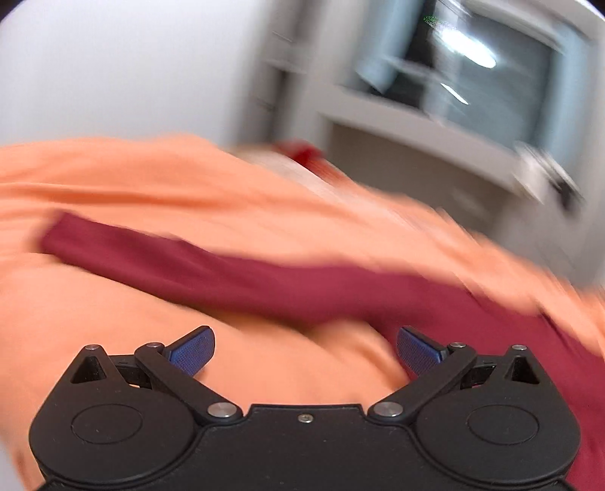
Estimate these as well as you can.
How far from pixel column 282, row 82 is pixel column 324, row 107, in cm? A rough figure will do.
54 cm.
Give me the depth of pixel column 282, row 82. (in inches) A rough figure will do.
80 in.
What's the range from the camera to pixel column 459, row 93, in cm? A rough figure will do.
206 cm.
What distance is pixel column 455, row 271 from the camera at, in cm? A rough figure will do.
56 cm.
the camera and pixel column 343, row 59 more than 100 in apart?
No.
